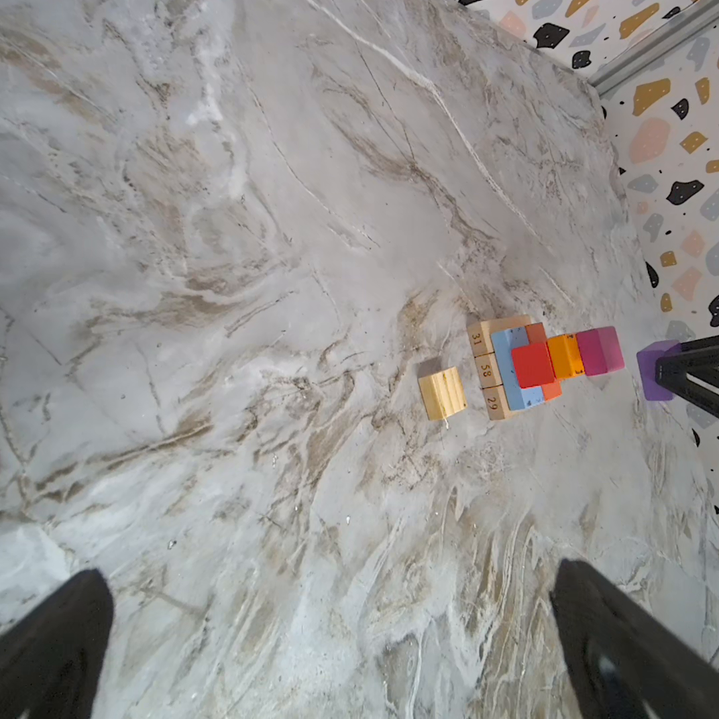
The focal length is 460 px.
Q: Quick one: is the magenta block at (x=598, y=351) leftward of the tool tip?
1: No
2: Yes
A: 1
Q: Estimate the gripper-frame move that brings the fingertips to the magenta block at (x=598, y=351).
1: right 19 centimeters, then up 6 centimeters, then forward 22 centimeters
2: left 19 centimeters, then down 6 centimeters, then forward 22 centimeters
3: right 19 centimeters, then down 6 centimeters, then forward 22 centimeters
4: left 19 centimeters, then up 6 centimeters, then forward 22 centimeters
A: 3
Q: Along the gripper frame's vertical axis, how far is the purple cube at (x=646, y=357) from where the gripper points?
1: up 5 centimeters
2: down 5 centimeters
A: 2
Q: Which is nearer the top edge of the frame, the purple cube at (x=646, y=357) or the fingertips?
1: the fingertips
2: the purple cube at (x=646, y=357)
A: 2
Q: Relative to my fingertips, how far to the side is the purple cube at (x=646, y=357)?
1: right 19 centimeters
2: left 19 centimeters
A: 1
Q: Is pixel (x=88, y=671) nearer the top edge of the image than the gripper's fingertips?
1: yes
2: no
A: 2
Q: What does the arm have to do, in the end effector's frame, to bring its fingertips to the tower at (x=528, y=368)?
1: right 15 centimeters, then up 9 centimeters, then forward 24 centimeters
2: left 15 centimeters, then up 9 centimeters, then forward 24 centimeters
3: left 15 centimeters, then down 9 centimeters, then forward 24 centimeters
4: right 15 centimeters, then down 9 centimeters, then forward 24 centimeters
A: 4
